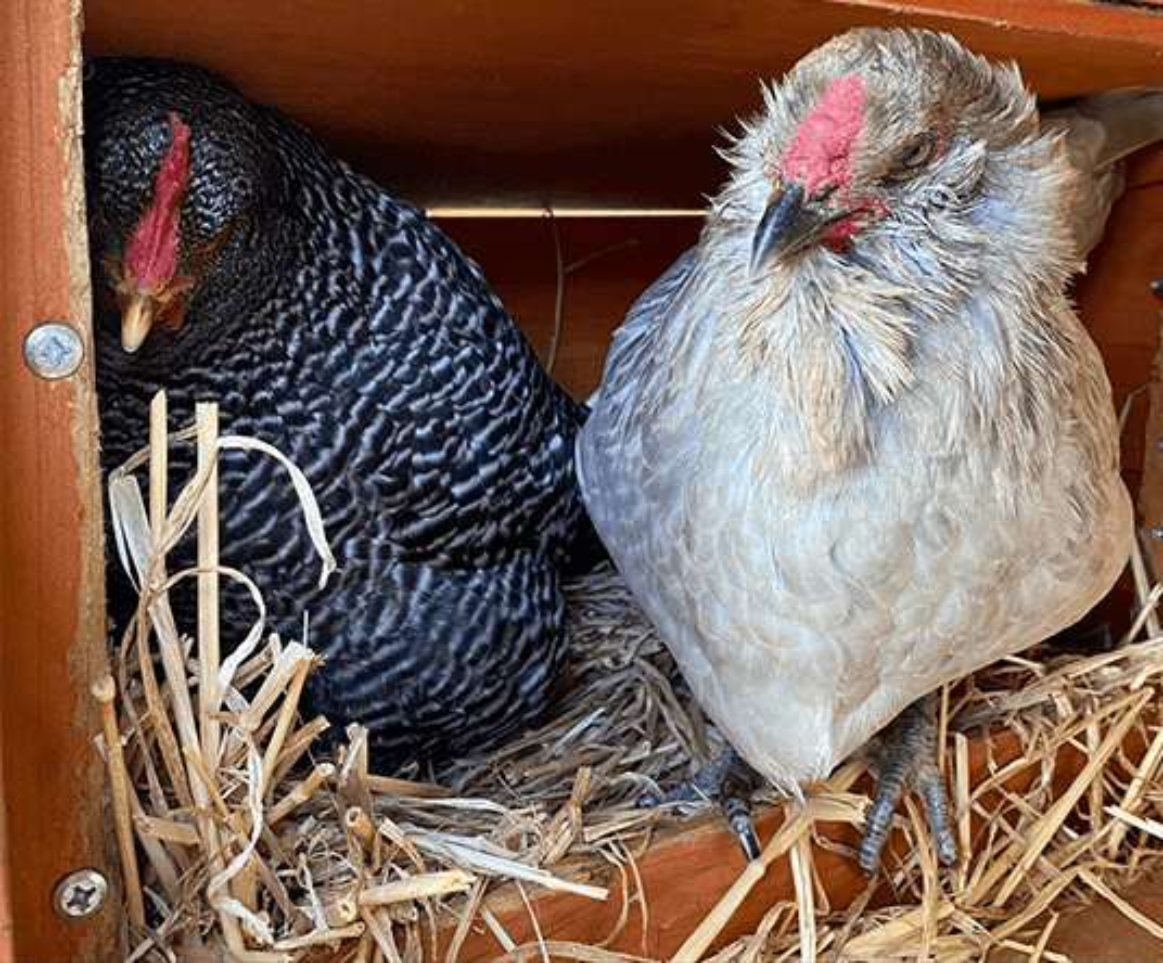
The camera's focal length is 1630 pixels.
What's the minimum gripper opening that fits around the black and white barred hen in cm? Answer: 19.8 cm
